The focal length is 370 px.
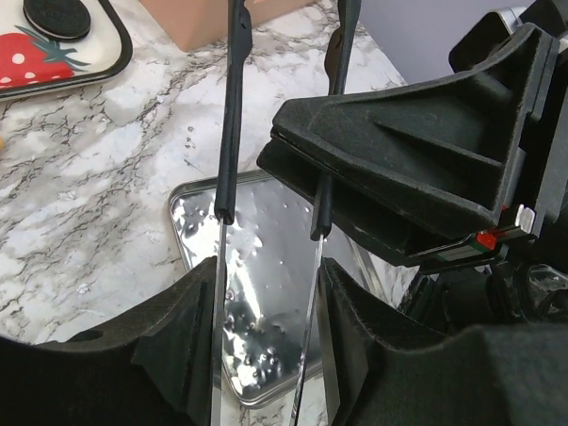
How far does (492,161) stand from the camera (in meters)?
0.127

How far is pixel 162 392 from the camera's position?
0.247 ft

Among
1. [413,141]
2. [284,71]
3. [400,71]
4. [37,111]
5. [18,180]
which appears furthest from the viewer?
[400,71]

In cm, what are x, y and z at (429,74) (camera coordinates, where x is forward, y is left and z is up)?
(57.3, -22.6, 21.5)

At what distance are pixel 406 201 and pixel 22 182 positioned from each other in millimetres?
256

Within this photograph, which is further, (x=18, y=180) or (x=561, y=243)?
(x=18, y=180)

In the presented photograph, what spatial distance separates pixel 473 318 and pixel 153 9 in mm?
448

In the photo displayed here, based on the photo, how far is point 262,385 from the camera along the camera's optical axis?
0.938 ft

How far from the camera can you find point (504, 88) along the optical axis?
0.473 ft

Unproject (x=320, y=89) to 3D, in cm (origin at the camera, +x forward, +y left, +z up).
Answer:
(45.7, -4.5, 15.3)

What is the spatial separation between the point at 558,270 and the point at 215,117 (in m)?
0.297

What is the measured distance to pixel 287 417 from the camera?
0.949 ft

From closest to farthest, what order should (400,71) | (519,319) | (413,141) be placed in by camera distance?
(413,141) → (519,319) → (400,71)

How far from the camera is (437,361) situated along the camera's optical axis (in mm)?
41

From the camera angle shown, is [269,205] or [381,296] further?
[381,296]

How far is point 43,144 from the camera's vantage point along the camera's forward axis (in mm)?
269

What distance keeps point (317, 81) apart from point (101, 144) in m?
0.274

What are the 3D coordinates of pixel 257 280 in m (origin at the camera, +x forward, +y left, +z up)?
(0.316, 0.023, -0.058)

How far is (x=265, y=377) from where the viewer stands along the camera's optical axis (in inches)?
11.39

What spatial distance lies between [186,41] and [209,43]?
38mm

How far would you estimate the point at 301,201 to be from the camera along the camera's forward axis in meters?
0.374

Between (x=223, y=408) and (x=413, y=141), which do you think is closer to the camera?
(x=413, y=141)

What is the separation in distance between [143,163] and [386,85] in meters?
0.386
